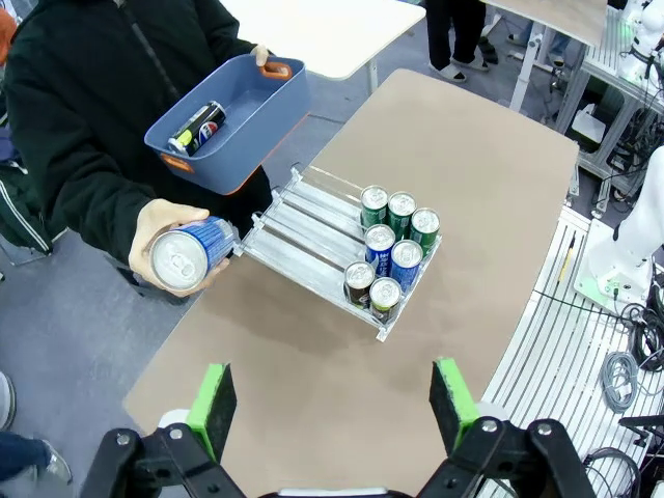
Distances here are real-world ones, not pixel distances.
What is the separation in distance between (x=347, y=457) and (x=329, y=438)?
4.8cm

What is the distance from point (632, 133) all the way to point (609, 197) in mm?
420

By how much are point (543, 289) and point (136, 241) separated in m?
0.886

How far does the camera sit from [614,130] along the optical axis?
4.729 feet

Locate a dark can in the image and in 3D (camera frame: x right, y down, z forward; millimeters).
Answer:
(198, 127), at (-244, -224, 619)

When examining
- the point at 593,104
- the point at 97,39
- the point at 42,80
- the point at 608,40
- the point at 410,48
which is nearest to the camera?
the point at 42,80

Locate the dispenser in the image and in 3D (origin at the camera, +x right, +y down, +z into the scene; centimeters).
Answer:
(301, 244), at (-7.0, -1.4, 79.8)

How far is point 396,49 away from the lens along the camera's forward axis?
251.5 centimetres

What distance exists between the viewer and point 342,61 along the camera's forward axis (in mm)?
1105

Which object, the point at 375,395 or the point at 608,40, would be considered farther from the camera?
the point at 608,40

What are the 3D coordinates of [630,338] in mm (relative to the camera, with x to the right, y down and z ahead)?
(782, 231, 743)

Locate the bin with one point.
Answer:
(233,118)

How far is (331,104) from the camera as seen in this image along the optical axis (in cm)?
226.7

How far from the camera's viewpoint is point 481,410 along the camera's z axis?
0.377 ft

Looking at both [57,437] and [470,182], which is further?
[57,437]

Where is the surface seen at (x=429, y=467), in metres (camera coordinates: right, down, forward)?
(0.171, 0.390, 0.580)

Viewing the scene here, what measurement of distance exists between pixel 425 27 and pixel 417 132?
2.377 metres

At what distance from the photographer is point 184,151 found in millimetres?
599

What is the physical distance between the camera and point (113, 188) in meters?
0.451

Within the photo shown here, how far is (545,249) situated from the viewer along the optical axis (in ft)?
2.438
